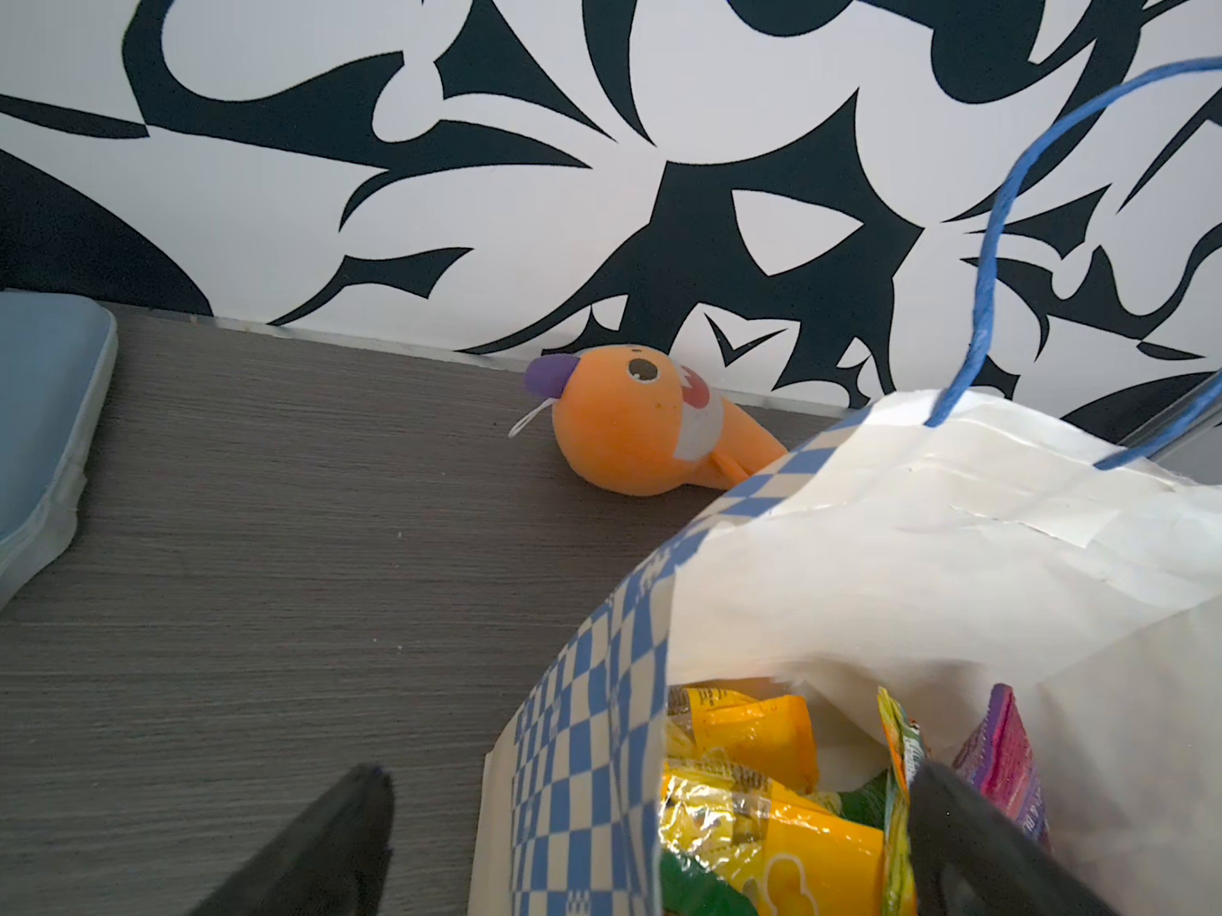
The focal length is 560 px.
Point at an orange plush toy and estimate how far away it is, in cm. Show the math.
Position in the image: (653, 432)
Opposite edges: (609, 489), (683, 366)
Apparent size = sqrt((683 - 609)**2 + (489 - 366)**2) = 144 px
True size ~ 9.7 cm
Distance from the camera = focal length * true size / apparent size = 560 * 9.7 / 144 = 37.7 cm
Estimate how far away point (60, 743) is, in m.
0.269
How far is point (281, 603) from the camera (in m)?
0.331
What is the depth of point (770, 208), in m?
0.441
